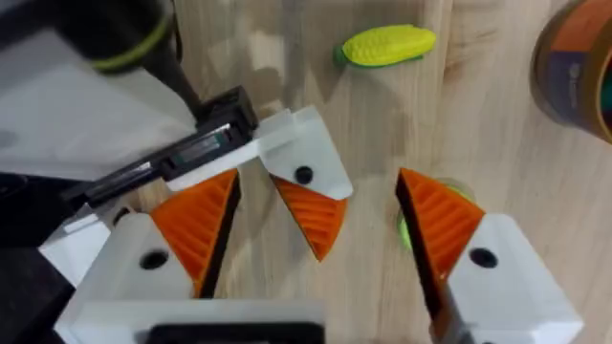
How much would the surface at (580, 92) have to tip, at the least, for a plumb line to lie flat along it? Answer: 5 degrees.
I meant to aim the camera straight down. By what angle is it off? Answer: 24 degrees.
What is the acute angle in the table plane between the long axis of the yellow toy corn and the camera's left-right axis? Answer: 6 degrees.
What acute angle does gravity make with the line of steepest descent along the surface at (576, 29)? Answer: 4 degrees.
